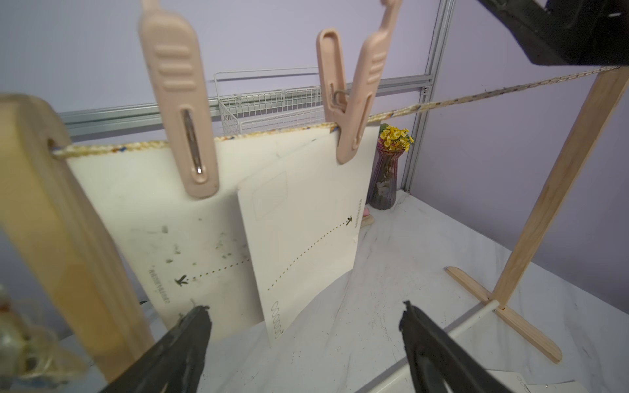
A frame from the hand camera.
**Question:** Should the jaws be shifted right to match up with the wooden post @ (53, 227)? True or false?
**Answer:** false

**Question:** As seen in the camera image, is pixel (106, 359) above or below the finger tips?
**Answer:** In the camera image, pixel (106, 359) is below the finger tips.

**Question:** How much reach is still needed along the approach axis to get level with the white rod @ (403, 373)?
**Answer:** 6.1 in ahead.

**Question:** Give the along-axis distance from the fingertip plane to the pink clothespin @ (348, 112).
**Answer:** About 1.8 in along the axis.

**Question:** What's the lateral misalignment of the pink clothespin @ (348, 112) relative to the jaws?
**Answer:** For the pink clothespin @ (348, 112): 0.7 in to the right.

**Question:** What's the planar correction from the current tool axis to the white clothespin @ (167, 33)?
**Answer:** 1.4 in to the left and 3.8 in up, then it's aligned.

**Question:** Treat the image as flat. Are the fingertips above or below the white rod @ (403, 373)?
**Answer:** In the image, the fingertips are above the white rod @ (403, 373).

